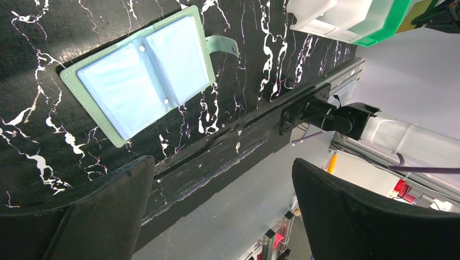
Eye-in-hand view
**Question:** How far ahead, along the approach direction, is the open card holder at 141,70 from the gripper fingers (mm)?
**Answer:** About 129 mm

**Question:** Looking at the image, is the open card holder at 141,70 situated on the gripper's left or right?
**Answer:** Left

